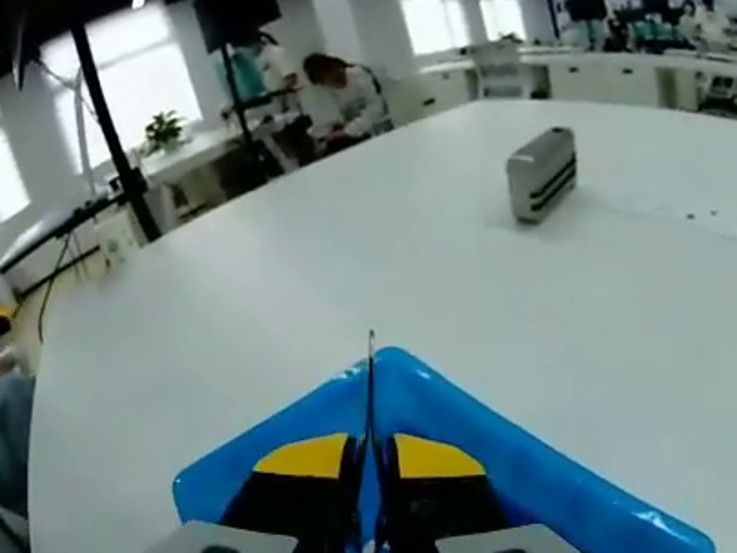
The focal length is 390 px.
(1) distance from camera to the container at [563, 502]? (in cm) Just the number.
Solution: 10.6
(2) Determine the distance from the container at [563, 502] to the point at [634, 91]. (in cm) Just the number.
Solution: 249.4
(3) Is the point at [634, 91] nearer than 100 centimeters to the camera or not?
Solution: No
